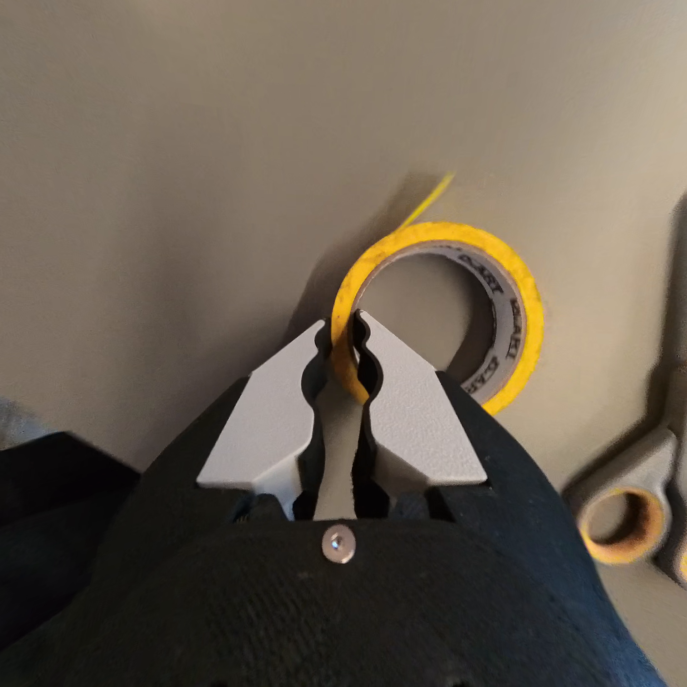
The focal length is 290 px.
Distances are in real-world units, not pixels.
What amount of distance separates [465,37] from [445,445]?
7.81 inches

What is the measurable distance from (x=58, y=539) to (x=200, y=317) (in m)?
0.26

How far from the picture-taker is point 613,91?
0.14 m

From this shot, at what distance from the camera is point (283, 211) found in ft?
0.55

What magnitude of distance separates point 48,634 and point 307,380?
296 millimetres

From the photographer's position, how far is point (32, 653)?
0.19 meters

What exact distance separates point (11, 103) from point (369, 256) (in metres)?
0.24

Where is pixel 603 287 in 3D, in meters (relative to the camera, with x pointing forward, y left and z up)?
(0.153, -0.138, 0.030)

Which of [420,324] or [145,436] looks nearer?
[420,324]

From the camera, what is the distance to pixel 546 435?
16.6cm

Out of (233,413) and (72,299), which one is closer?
(233,413)

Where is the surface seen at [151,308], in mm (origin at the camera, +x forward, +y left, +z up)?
(184, 122, 22)

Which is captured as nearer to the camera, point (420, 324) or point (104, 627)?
point (104, 627)

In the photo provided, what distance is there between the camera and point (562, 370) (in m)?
0.16

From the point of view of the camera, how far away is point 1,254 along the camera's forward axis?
190 mm

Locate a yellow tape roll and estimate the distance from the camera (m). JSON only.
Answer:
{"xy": [520, 297], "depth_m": 0.130}

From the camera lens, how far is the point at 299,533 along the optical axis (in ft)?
0.17

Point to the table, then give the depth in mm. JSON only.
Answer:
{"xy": [186, 149], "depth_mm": 168}

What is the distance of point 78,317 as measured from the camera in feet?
0.62
